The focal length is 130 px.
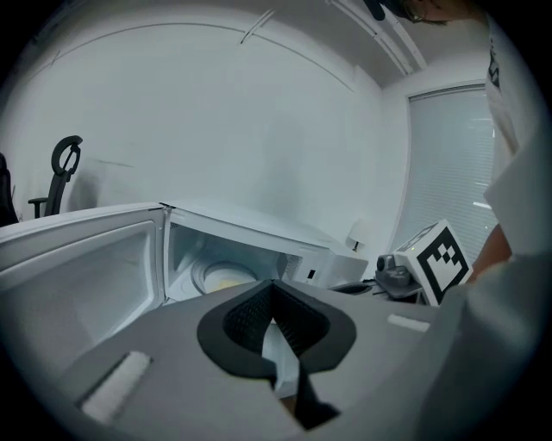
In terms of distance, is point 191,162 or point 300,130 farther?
point 300,130

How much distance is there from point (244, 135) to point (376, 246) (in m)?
1.15

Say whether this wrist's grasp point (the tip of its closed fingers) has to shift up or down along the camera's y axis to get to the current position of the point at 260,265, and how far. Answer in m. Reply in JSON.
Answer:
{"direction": "down", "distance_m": 0.127}

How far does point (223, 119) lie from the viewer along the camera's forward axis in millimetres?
527

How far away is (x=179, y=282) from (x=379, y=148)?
1.50m

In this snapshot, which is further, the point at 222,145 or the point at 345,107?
the point at 345,107

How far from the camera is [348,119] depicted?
28.87 inches

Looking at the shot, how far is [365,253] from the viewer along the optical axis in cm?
90.5

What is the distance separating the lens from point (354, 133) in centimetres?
77.1

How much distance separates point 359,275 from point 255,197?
22.65 inches

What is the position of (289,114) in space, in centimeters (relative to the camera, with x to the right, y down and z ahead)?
(7.7, -59.9, 62.3)

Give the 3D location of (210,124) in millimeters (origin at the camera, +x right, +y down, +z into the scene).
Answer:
(-321, -466, 512)

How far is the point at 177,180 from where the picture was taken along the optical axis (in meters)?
0.53

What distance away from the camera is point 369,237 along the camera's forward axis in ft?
2.92

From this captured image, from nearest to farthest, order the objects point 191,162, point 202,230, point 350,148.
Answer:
point 202,230 < point 191,162 < point 350,148

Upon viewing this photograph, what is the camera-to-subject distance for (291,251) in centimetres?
24.9

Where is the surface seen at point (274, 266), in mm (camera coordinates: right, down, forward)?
(-4, 172, 457)

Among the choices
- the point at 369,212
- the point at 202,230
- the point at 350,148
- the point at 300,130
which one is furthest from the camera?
the point at 369,212

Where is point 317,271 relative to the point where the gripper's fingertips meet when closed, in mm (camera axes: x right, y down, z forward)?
(82, 59, 151)

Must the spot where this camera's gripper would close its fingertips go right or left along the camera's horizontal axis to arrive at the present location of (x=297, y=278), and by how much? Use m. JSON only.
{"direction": "right", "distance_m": 0.038}

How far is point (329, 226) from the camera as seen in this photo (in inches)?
34.48

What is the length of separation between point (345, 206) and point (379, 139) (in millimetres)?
719

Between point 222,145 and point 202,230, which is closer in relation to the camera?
point 202,230

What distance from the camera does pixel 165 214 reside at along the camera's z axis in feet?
0.67

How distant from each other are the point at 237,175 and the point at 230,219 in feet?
1.51

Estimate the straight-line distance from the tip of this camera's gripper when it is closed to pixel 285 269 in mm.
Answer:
248

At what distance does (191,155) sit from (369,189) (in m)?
1.22
